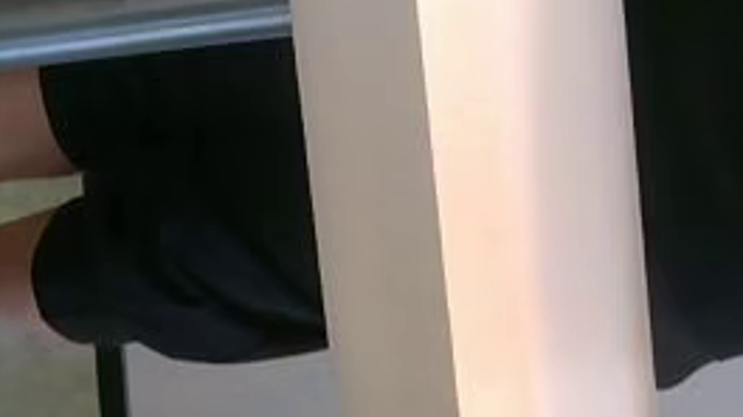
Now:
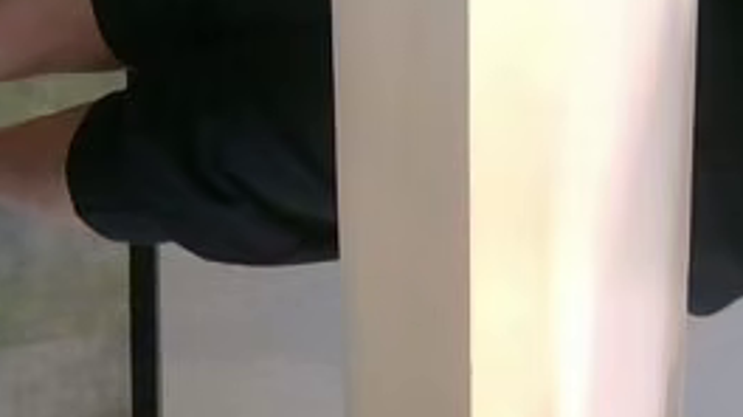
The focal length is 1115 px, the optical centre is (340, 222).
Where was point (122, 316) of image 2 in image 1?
[91, 410]
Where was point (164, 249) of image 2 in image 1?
[130, 350]
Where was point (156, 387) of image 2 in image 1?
out of view
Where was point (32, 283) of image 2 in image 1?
out of view
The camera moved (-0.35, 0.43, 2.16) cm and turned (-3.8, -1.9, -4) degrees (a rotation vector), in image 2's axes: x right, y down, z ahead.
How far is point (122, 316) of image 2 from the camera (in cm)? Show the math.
Match in image 1: (91, 410)
Lens distortion: small
Without the rotation = (91, 410) rotated by (3.8, 1.9, 4) degrees = (122, 317)
Parallax in y = 317 - 316 = 1 px, too small to triangulate
Depth ≈ 148.3 cm
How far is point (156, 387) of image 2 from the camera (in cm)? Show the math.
Match in image 1: out of view, so can't triangulate
Depth ≈ 149.9 cm
